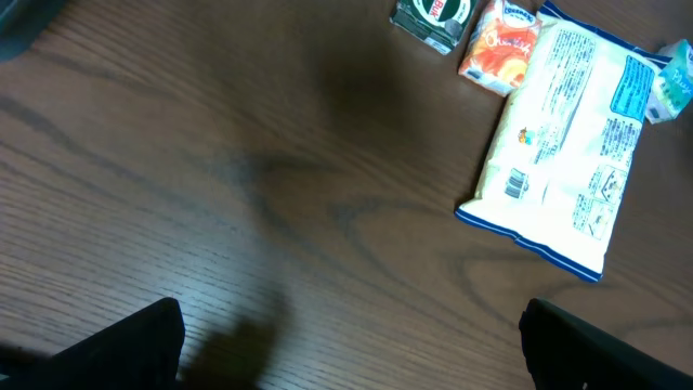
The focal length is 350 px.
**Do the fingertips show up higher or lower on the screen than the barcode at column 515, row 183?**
The fingertips are lower in the shot.

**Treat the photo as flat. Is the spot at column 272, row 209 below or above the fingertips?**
In the photo, the spot at column 272, row 209 is above the fingertips.

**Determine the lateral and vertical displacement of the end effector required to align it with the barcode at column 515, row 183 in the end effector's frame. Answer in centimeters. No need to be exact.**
The alignment correction needed for the barcode at column 515, row 183 in the gripper's own frame is 14 centimeters to the right and 5 centimeters down.

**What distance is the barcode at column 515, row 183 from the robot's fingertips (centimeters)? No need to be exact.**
25 centimeters in a straight line.

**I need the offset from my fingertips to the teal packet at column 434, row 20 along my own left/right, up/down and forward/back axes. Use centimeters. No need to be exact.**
To get to the teal packet at column 434, row 20: 7 centimeters to the right, 8 centimeters up and 25 centimeters forward.

